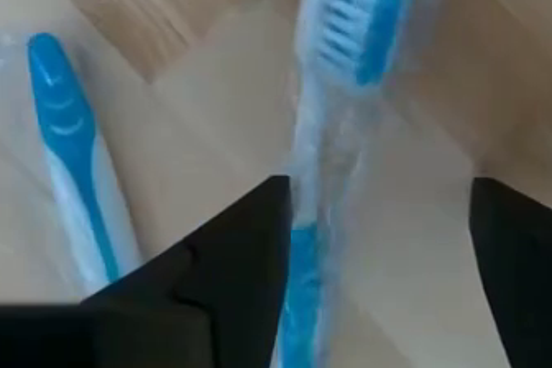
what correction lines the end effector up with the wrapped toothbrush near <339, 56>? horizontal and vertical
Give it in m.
left 0.009, then up 0.029
